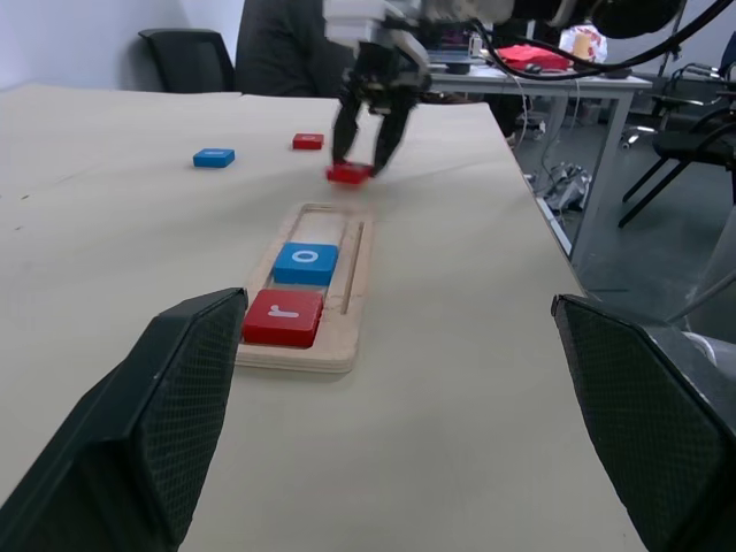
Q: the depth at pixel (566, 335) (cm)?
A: 9.6
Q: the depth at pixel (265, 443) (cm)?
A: 13.8
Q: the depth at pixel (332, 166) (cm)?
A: 37.2
